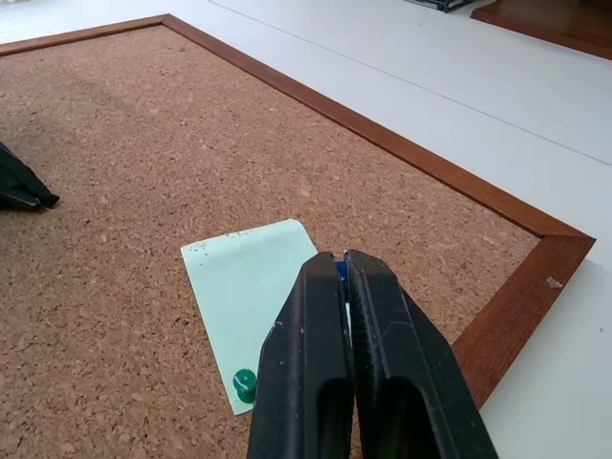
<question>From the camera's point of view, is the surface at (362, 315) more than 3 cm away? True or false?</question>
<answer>true</answer>
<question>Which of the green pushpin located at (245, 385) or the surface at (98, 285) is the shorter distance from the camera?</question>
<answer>It's the green pushpin located at (245, 385).</answer>
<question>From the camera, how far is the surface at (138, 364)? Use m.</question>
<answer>0.124 m from the camera.</answer>
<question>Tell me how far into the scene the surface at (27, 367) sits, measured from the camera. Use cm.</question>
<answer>12.1 cm from the camera.</answer>
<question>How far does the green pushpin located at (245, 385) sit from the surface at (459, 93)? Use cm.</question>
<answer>Straight line: 28.7 cm.</answer>
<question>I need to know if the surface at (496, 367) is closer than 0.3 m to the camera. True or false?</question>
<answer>true</answer>
